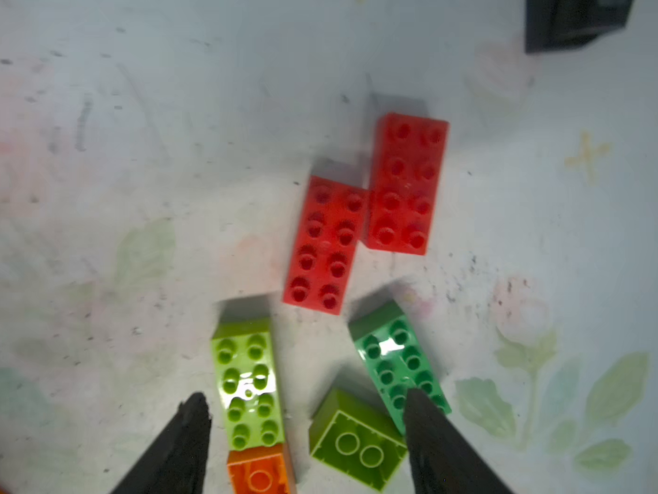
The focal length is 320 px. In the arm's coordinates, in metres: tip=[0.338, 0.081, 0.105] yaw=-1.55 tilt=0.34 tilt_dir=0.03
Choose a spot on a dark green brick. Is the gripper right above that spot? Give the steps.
Dark green brick: at (399, 371)
Going straight down, the gripper lands at: (301, 304)
Offset right in the picture ≈ 0.054 m
Offset up in the picture ≈ -0.037 m
Picture right, in the arm's axes = (cos(yaw), sin(yaw)) = (cos(-1.55), sin(-1.55)) = (0.021, -1.000)
Picture up, in the arm's axes = (-sin(yaw), cos(yaw)) = (1.000, 0.021)
Move = offset right × picture right + offset up × picture up = 0.054 × (0.021, -1.000) + (-0.037) × (1.000, 0.021) = (-0.036, -0.055) m
Goal = tip + move = (0.338, 0.081) + (-0.036, -0.055) = (0.302, 0.026) m
Distance to move = √((-0.036)² + (-0.055)²) = 0.066 m
Lined up (within 0.02 m)? 0.066 ≥ 0.02, so no
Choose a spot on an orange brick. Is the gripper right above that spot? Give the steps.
Orange brick: at (258, 475)
Going straight down, the gripper lands at: (301, 304)
Offset right in the picture ≈ -0.025 m
Offset up in the picture ≈ -0.096 m
Picture right, in the arm's axes = (cos(yaw), sin(yaw)) = (cos(-1.55), sin(-1.55)) = (0.021, -1.000)
Picture up, in the arm's axes = (-sin(yaw), cos(yaw)) = (1.000, 0.021)
Move = offset right × picture right + offset up × picture up = -0.025 × (0.021, -1.000) + (-0.096) × (1.000, 0.021) = (-0.097, 0.023) m
Goal = tip + move = (0.338, 0.081) + (-0.097, 0.023) = (0.241, 0.104) m
Distance to move = √((-0.097)² + 0.023²) = 0.100 m
Lined up (within 0.02 m)? 0.100 ≥ 0.02, so no
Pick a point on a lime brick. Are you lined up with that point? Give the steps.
Lime brick: at (249, 380)
Going straight down, the gripper lands at: (301, 304)
Offset right in the picture ≈ -0.029 m
Offset up in the picture ≈ -0.041 m
Picture right, in the arm's axes = (cos(yaw), sin(yaw)) = (cos(-1.55), sin(-1.55)) = (0.021, -1.000)
Picture up, in the arm's axes = (-sin(yaw), cos(yaw)) = (1.000, 0.021)
Move = offset right × picture right + offset up × picture up = -0.029 × (0.021, -1.000) + (-0.041) × (1.000, 0.021) = (-0.042, 0.028) m
Goal = tip + move = (0.338, 0.081) + (-0.042, 0.028) = (0.296, 0.109) m
Distance to move = √((-0.042)² + 0.028²) = 0.050 m
Lined up (within 0.02 m)? 0.050 ≥ 0.02, so no
